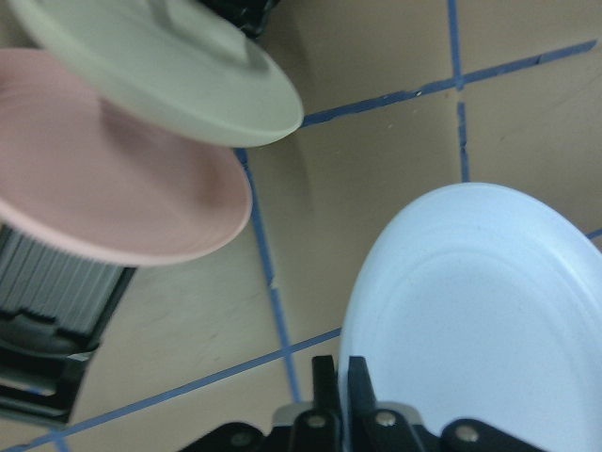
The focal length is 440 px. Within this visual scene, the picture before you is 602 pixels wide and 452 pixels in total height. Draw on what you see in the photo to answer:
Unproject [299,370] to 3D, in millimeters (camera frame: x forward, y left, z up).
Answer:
(505, 5, -165)

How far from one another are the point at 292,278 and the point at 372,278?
0.294m

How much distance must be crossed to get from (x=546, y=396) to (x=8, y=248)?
1.275ft

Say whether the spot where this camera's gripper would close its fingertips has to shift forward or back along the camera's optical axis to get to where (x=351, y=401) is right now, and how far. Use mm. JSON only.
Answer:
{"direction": "back", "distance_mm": 32}

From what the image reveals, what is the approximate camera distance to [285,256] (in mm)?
459

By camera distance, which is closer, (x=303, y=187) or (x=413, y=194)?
(x=303, y=187)

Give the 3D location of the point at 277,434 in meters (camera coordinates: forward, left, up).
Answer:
(0.115, 0.007, -0.054)

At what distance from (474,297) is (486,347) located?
0.076ft

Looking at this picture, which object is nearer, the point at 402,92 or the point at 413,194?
the point at 402,92

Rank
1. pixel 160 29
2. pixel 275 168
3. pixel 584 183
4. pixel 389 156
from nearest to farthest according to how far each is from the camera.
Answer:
pixel 160 29, pixel 275 168, pixel 389 156, pixel 584 183

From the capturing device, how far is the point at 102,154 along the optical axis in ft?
0.982

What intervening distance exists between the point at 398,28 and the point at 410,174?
0.484 ft

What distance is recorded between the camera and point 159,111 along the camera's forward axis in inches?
8.57

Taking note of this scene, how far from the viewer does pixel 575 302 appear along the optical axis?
0.212m

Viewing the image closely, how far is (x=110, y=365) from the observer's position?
17.14 inches

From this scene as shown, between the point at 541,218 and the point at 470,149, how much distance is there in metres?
0.308

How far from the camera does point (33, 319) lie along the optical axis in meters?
0.370

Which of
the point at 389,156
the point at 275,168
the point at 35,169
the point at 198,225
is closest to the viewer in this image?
the point at 35,169

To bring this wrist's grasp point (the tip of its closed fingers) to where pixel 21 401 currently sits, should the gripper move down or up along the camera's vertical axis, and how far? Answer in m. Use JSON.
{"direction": "down", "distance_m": 0.080}

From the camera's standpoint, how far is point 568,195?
553mm

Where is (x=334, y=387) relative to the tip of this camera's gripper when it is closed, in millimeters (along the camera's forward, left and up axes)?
(-26, 3, 9)

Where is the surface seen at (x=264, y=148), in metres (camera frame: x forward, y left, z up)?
(0.420, 0.037, 0.076)

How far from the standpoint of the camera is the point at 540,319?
0.209 meters

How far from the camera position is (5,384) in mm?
352

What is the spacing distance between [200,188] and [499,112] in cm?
34.8

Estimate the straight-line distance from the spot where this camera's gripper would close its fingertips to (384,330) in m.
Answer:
0.036
